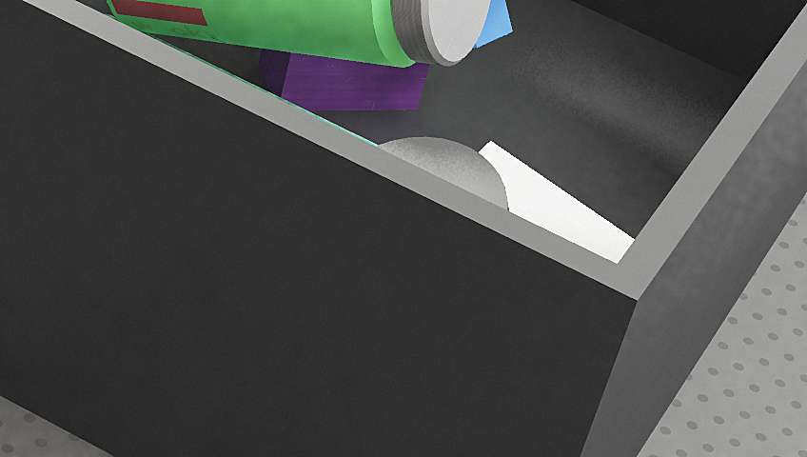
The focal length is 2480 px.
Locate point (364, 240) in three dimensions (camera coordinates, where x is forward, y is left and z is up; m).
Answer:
(0.784, 0.012, -0.004)

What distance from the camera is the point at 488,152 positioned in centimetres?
93.1

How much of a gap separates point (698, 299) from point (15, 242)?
0.806 ft

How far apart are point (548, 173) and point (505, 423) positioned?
285 mm

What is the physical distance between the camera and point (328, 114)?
1.066 meters

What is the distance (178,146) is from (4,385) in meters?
0.146

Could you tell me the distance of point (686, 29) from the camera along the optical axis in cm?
115.5

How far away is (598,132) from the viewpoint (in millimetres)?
1098

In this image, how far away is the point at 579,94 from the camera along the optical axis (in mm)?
1117

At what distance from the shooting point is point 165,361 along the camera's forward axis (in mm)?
852

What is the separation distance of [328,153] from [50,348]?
0.158 m

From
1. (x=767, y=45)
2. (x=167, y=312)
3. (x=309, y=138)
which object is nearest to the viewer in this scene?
(x=309, y=138)

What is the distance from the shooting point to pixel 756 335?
102.0cm

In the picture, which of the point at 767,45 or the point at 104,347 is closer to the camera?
the point at 104,347

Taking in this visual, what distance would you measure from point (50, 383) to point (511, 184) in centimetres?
18.5

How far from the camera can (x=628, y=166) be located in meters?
1.084

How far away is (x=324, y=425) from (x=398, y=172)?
0.108m

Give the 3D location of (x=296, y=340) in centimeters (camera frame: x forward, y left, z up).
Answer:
(82.0, 3.5, -3.7)

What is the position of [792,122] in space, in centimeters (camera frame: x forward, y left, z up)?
(91.9, -14.4, 3.9)

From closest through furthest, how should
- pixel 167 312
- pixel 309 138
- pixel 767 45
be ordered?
pixel 309 138 → pixel 167 312 → pixel 767 45

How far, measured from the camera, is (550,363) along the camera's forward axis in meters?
0.776

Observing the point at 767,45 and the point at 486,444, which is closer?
the point at 486,444
